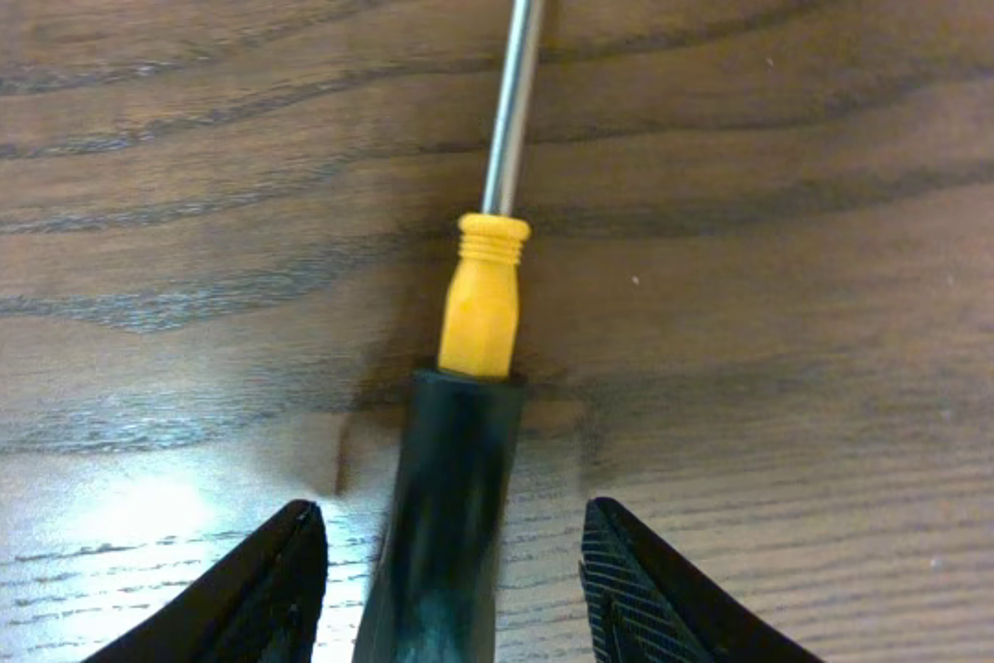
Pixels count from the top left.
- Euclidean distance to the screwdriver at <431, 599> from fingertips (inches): 0.3
